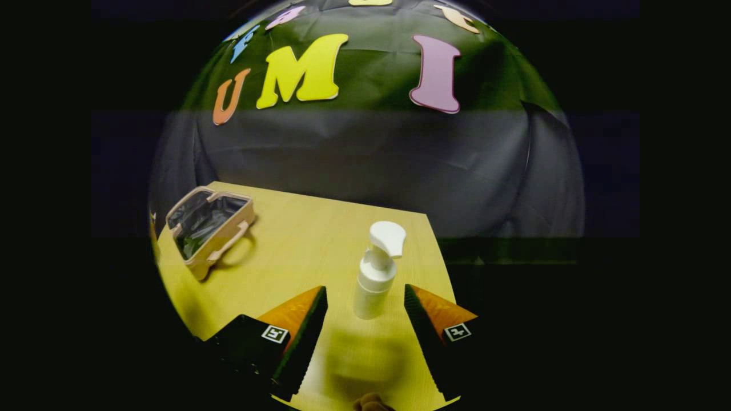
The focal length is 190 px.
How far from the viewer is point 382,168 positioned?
0.62 m

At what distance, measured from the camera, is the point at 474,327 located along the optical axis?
7.2cm

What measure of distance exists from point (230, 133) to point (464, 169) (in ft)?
3.02

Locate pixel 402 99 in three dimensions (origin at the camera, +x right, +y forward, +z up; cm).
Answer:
(12.6, 46.3, 44.3)

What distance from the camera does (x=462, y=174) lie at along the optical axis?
599 millimetres

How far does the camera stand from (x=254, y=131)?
0.55 m

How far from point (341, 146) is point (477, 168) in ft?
1.64

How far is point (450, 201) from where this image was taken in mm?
677

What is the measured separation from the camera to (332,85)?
44.9 cm

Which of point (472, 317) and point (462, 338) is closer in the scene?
point (462, 338)

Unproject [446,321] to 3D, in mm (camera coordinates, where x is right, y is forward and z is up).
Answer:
(50, 89, -66)

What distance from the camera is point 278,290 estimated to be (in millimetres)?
323

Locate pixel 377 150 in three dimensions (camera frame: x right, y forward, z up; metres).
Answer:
(0.050, 0.587, 0.273)

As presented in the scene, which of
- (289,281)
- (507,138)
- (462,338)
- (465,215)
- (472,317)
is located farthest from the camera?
(465,215)

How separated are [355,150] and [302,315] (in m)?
0.60

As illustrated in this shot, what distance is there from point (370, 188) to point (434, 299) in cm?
59.4

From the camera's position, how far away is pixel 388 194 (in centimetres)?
68.7

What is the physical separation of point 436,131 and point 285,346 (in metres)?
0.67

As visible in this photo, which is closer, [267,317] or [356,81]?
[267,317]

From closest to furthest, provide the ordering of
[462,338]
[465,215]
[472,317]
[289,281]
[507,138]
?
[462,338]
[472,317]
[289,281]
[507,138]
[465,215]

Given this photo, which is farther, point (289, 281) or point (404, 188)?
point (404, 188)

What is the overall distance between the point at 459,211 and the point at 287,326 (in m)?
0.77

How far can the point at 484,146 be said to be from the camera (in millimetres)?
518
